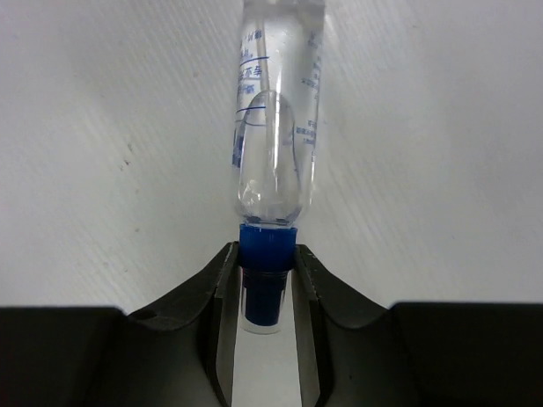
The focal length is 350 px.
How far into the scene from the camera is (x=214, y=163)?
0.167 m

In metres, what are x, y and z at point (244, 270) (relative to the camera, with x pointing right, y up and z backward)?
(-0.010, -0.025, -0.131)

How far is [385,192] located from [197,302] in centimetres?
11.9

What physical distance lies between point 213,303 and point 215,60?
0.113m

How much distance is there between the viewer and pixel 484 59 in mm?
153

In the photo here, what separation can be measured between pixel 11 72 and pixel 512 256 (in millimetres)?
261

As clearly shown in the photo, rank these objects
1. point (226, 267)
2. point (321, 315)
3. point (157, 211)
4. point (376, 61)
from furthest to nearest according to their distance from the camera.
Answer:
point (157, 211), point (376, 61), point (226, 267), point (321, 315)

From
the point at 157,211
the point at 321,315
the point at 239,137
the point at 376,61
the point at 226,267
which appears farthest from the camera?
the point at 157,211

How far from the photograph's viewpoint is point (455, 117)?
0.160 metres

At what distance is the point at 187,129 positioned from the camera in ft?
0.533

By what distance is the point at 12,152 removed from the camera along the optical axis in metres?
0.166

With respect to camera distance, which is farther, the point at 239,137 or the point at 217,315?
the point at 239,137

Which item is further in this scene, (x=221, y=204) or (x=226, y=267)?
(x=221, y=204)

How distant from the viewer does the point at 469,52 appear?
0.500 ft

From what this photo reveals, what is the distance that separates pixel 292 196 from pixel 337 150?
0.151 feet

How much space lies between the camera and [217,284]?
97 millimetres

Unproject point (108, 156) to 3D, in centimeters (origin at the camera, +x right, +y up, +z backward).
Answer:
(-7.9, 2.3, -16.6)

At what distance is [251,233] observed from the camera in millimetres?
127

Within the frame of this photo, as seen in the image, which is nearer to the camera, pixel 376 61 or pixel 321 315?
pixel 321 315

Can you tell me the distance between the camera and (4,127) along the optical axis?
0.532 feet

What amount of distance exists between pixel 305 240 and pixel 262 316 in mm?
57

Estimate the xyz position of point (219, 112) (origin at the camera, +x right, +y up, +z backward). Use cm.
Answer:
(-2.4, 4.2, -16.0)

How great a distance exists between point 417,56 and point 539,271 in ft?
0.425
